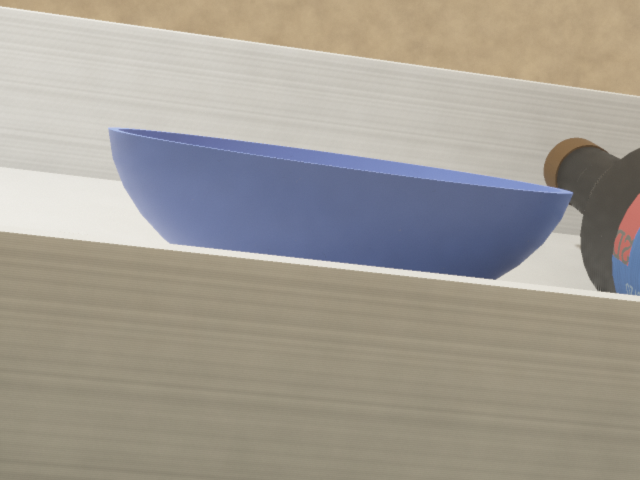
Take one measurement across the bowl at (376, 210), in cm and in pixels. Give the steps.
True size: about 12.1 cm
Edge pixels: (122, 182), (552, 230)
Size in the image = sqrt((552 - 122)^2 + (230 - 182)^2) = 433 px
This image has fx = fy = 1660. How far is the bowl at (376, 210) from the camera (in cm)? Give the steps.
Depth = focal length * true size / size in the image = 1660 * 12.1 / 433 = 46.4 cm
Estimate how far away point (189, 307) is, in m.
0.38
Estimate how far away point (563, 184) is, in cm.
75.2
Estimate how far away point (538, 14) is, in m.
3.72
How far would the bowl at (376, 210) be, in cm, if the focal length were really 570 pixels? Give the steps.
Depth = focal length * true size / size in the image = 570 * 12.1 / 433 = 15.9 cm
